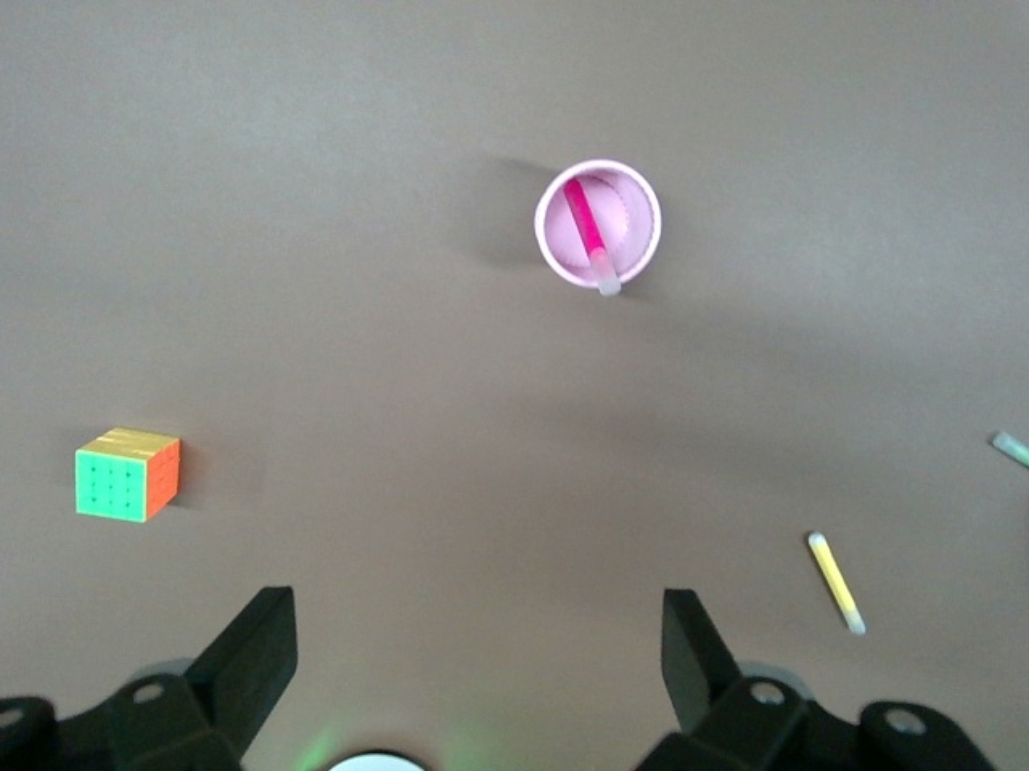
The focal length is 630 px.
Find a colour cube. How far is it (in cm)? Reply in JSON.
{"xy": [126, 469], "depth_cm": 53.1}
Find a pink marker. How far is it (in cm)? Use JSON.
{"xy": [608, 285], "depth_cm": 45.1}
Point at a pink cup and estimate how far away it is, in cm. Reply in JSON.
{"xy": [631, 249], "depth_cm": 50.4}
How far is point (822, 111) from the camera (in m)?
0.521
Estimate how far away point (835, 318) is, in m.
0.571
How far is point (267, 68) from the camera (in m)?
0.499
